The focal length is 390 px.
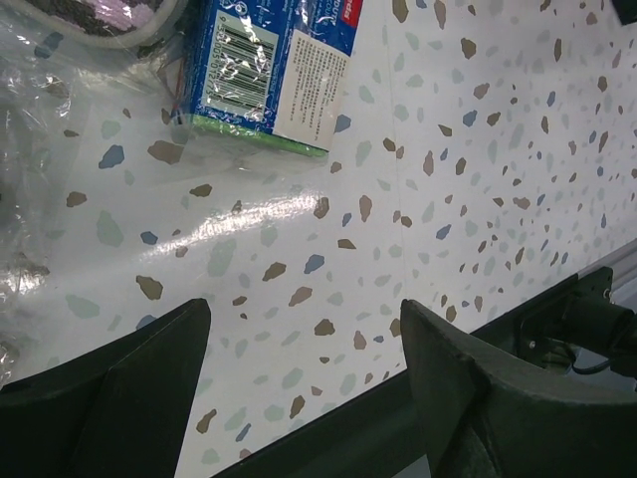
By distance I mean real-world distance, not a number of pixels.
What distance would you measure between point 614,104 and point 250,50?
18.73 inches

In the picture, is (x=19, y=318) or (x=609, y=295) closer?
(x=19, y=318)

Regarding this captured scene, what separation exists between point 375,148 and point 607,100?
33.7cm

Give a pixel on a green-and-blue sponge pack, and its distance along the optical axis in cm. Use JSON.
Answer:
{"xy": [274, 70], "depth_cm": 17.9}

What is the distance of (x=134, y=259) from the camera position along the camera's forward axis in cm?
22.8

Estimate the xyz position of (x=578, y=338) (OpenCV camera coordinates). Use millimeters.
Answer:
(303, 114, 458)

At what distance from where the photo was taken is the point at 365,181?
0.980 ft

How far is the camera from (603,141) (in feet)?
1.512

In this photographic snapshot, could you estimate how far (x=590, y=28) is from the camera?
1.305ft

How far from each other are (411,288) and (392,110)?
155 mm

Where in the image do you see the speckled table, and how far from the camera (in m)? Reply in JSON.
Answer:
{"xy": [478, 199], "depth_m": 0.370}

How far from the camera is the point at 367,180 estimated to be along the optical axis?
0.300 m

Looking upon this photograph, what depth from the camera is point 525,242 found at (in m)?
0.425

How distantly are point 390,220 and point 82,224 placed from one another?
21.7 cm

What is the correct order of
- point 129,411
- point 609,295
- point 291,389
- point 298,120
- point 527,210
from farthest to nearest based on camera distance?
point 609,295
point 527,210
point 291,389
point 298,120
point 129,411

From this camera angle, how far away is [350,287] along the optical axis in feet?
1.036

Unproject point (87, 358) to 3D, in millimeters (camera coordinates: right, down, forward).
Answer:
(-55, 27, 88)

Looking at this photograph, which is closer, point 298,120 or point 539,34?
point 298,120

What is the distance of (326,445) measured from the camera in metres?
0.338
